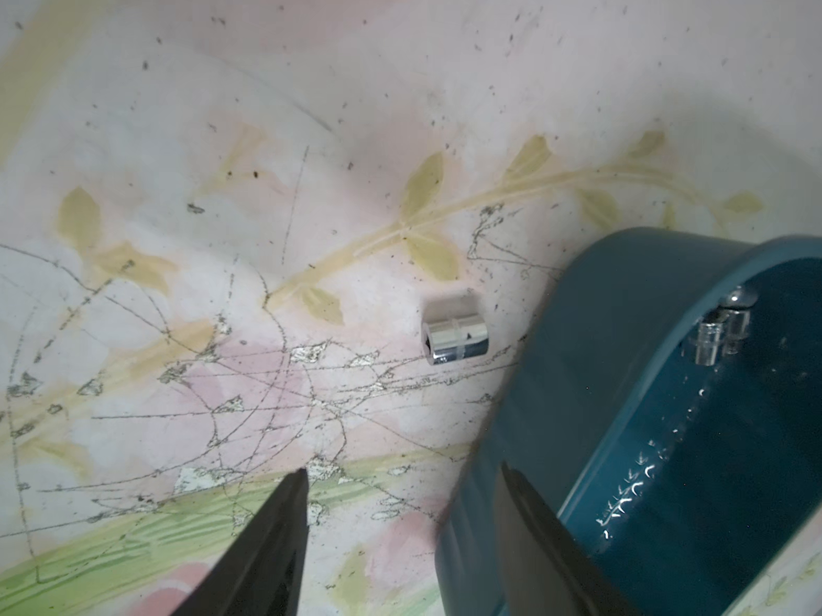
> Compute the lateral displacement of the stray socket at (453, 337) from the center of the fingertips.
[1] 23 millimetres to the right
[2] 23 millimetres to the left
[1] 23 millimetres to the right
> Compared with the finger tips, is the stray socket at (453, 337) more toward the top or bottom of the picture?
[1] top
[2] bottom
[1] top
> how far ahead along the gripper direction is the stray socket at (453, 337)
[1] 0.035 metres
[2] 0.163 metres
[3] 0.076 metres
[3] 0.076 metres
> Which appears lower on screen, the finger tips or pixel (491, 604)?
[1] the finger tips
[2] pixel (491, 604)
[2] pixel (491, 604)
